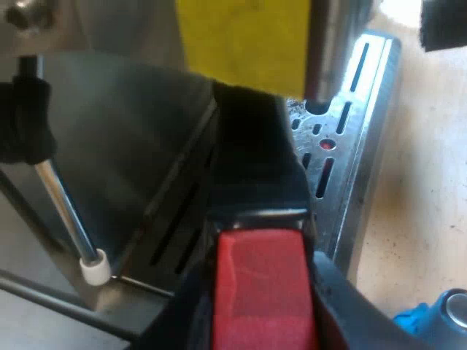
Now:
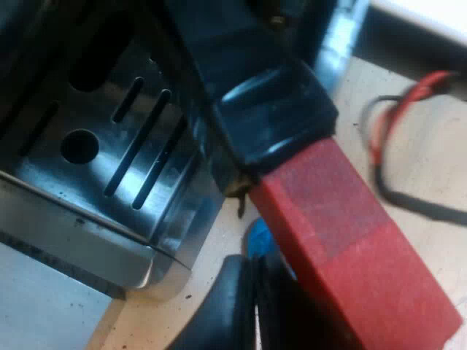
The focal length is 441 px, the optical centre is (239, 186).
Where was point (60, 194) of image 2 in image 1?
hidden
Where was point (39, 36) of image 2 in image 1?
[189, 183]
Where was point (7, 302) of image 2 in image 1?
out of view
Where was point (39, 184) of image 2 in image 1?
hidden
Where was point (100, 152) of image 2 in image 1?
hidden
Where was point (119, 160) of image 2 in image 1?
hidden
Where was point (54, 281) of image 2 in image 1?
out of view
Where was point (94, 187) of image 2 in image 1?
hidden
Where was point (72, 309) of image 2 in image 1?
out of view
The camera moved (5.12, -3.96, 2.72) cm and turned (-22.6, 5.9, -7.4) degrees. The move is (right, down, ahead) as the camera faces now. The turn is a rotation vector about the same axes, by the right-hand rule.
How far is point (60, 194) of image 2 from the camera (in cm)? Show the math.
In image 1: hidden, so can't triangulate
Depth by eye ≈ 21.3 cm
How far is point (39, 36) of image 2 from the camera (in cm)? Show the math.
In image 1: (189, 183)
Lens distortion: small
With the camera's turn undone = (189, 183) rotated by (22.6, -5.9, 7.4) degrees = (148, -13)
Shift in x = 148 − 39 = 109 px
Pixels from centre = 148 − 239 = -91 px
Depth = (focal length × move right − pixels from centre × move ahead) ÷ shift = (441 × 5.12 − (-91) × 2.72) ÷ 109 = (2257.92 − (-247.52)) ÷ 109 = 2505.44 ÷ 109 = 23.0 cm
